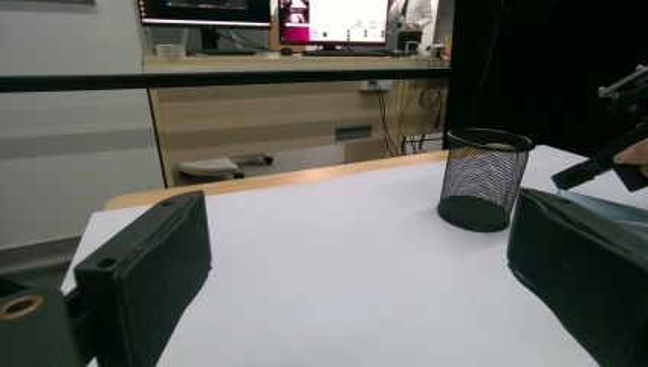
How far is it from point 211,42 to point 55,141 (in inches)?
34.89

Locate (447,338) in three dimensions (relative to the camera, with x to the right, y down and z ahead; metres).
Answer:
(0.086, 0.109, 0.233)

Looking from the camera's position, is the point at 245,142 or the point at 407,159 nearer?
the point at 407,159

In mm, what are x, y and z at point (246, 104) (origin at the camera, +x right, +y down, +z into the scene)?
(-339, -343, 1443)

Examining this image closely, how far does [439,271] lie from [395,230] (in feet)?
0.254

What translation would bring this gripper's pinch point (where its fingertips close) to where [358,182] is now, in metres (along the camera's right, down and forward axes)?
(0.040, -0.009, 0.378)

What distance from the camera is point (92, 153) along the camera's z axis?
4.069 feet

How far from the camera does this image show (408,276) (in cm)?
29.6

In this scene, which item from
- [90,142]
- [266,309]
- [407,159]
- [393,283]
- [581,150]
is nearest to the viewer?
[266,309]

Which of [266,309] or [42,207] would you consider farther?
[42,207]

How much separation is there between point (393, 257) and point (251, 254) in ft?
0.451

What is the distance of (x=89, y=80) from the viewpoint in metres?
0.921

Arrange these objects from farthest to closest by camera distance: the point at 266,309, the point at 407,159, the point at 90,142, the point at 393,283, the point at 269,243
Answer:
1. the point at 90,142
2. the point at 407,159
3. the point at 269,243
4. the point at 393,283
5. the point at 266,309

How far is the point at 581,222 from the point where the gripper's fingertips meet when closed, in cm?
6.3

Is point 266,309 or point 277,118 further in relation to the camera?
point 277,118

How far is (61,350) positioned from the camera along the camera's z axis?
0.046 metres

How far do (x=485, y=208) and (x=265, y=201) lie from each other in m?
0.262

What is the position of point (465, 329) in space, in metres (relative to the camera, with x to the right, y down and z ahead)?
(0.102, 0.106, 0.240)

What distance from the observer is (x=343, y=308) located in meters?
0.258

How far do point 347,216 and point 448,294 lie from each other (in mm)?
152

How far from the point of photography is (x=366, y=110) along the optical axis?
1.684 metres

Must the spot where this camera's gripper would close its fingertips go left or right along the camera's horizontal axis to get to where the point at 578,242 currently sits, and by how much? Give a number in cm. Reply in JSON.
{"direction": "right", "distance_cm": 4.3}

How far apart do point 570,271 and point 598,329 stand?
0.011 metres

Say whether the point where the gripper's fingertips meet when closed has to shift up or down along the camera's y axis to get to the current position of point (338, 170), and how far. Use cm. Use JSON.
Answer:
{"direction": "up", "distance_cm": 3.1}

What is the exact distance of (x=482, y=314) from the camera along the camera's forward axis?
0.834ft

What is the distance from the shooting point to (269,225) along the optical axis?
37.4cm

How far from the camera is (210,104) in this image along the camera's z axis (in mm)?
1384
